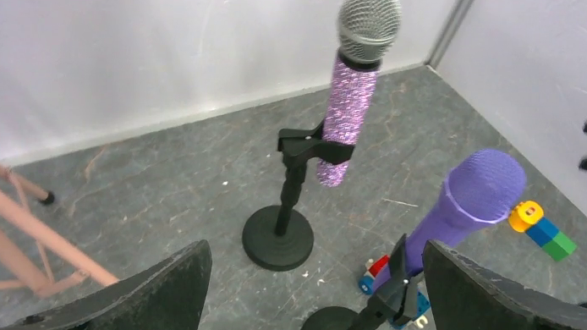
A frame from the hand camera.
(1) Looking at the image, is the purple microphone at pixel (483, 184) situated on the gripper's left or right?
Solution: Right.
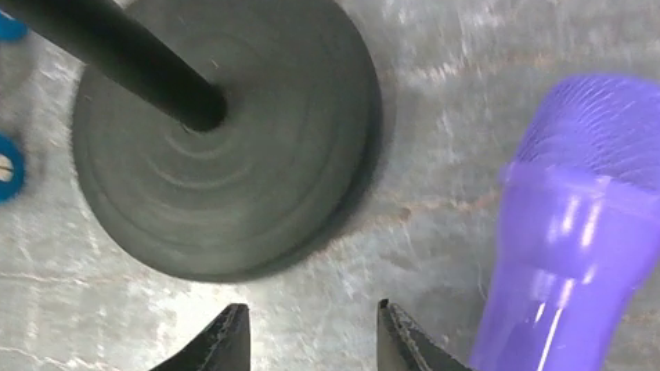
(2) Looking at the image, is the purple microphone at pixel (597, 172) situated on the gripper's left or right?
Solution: Right.
